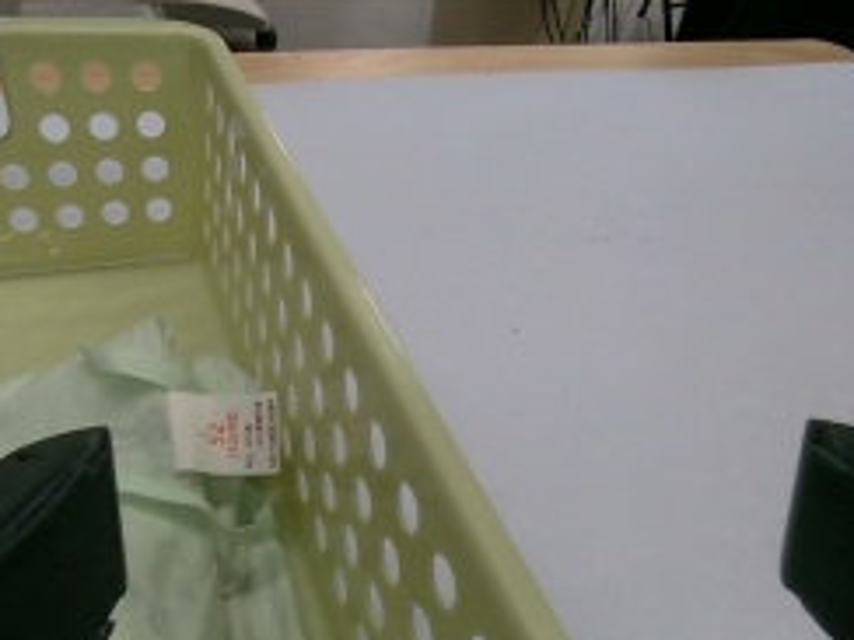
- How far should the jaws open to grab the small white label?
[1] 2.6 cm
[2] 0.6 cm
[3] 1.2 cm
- [1]
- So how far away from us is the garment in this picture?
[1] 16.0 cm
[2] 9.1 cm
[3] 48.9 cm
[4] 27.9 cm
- [1]
